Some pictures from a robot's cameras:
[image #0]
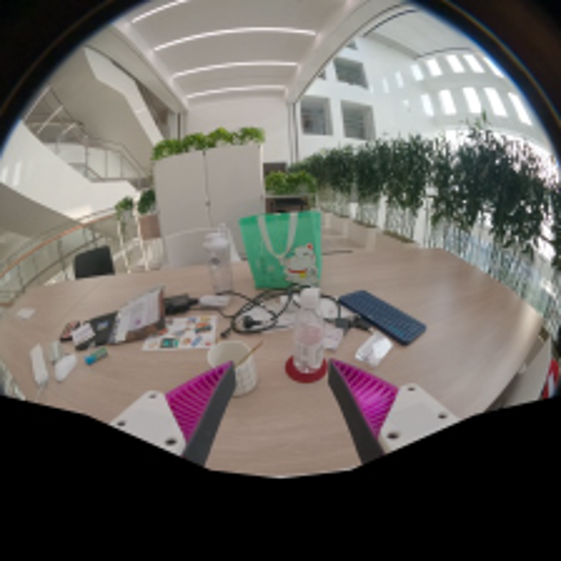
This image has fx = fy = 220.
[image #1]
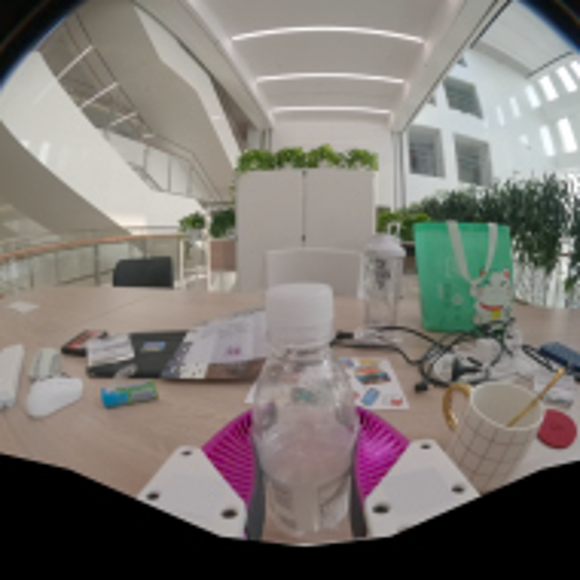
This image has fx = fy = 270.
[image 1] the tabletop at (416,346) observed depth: 0.47 m
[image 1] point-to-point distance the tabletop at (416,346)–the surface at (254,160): 2.77 m
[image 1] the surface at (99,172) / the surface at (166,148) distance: 2.43 m
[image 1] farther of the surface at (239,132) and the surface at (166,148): the surface at (239,132)
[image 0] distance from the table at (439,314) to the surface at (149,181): 6.82 m
